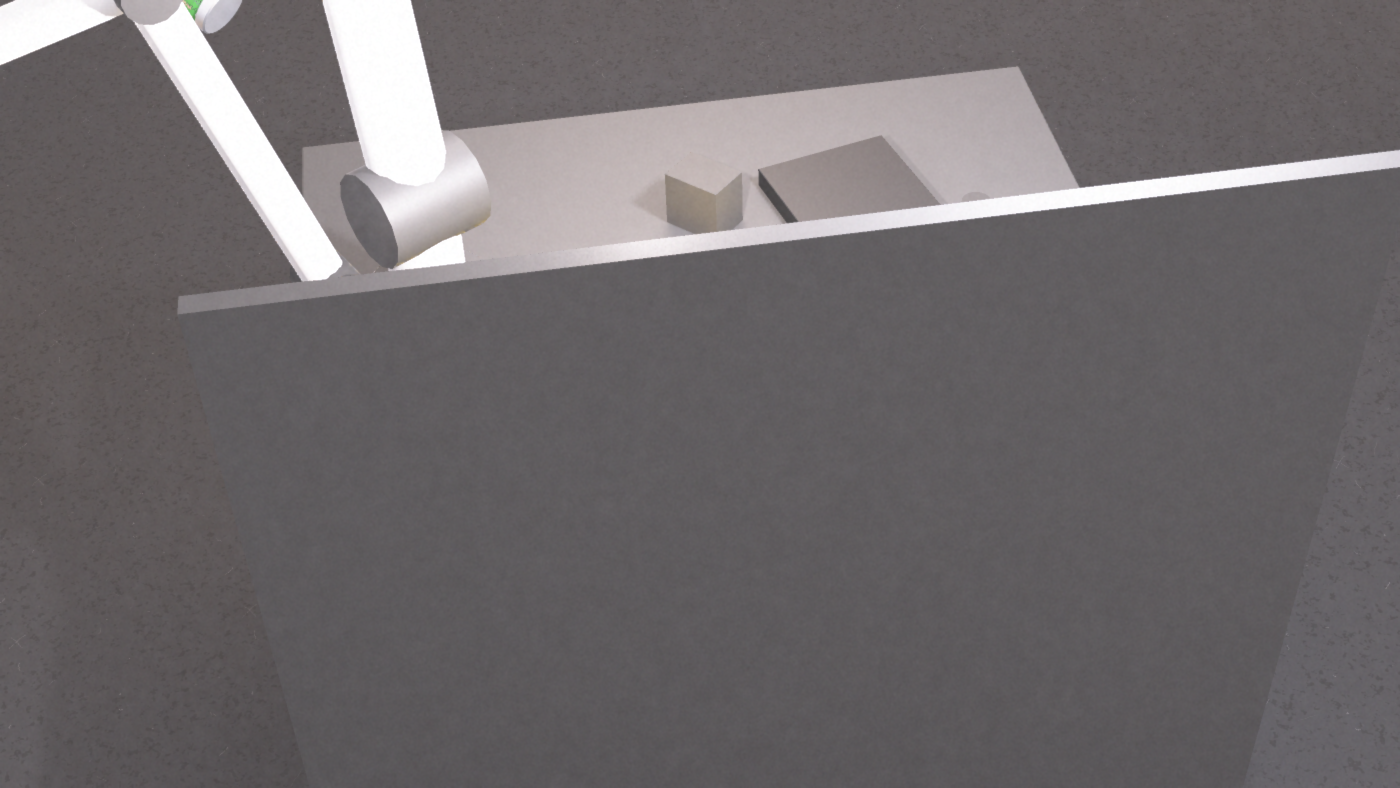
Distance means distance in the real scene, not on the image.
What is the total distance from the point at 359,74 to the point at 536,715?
0.645 metres

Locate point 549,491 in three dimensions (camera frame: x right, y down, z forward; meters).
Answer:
(-0.119, 0.077, 1.526)

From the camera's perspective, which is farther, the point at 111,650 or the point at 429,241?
the point at 111,650

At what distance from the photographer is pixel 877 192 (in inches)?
86.09

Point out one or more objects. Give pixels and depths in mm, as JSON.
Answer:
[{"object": "box", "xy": [703, 195], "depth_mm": 2133}]

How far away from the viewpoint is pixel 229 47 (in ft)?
12.048

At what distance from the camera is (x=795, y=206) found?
7.125 ft

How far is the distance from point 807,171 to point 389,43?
0.565 meters

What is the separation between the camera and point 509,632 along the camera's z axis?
1.633m

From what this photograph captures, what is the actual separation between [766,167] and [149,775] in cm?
109.4

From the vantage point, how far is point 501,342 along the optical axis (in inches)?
55.68

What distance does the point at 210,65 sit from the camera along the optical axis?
65.79 inches

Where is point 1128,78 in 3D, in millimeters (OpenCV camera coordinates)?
(782, -576, 3512)

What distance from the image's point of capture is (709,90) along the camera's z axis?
3.521 meters

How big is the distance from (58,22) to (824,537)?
767mm

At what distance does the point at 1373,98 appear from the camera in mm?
3444

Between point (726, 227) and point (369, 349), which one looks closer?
point (369, 349)

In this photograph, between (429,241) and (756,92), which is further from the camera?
(756,92)
